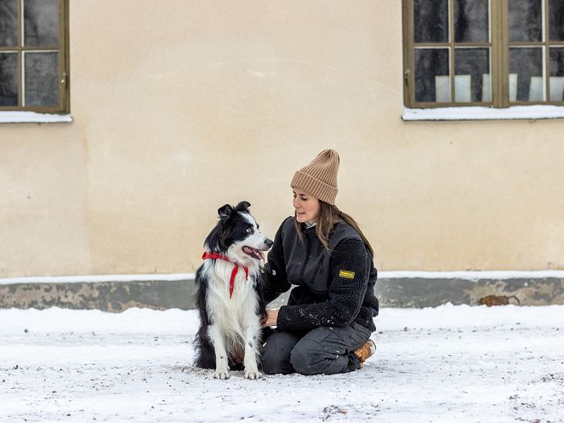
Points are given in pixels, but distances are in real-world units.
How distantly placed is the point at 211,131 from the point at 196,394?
21.8ft

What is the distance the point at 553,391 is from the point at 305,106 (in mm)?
6836

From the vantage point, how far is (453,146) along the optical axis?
15793mm

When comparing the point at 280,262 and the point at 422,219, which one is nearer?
the point at 280,262

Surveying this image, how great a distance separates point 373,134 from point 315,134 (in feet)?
1.72

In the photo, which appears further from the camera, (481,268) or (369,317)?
(481,268)

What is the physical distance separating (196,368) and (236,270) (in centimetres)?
96

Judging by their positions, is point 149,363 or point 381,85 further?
point 381,85

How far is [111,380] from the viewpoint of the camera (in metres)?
10.3

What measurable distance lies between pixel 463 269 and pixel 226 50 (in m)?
2.86

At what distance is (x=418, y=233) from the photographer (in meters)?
15.8

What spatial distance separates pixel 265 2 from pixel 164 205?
200cm

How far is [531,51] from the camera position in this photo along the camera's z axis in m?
16.2

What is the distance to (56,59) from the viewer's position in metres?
16.1

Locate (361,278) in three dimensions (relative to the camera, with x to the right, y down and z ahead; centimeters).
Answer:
(47, 39, 1030)

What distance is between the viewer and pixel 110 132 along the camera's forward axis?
15.7 meters

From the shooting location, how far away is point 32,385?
10.1 m

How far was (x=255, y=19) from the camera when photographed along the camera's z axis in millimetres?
15671

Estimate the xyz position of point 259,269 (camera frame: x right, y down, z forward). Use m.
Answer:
(-0.14, 0.35, 10.62)

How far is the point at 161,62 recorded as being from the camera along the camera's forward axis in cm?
1570

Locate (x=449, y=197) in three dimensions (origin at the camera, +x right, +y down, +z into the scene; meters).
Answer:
(1.49, -0.13, 15.78)
